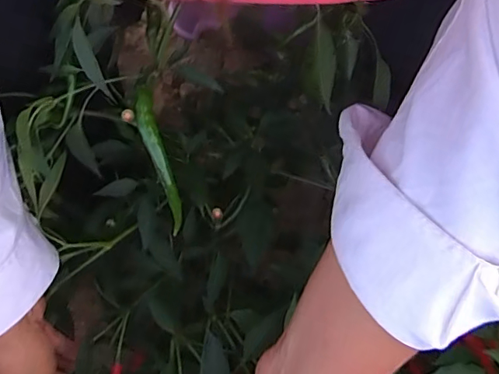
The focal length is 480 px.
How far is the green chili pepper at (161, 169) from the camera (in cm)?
28.5
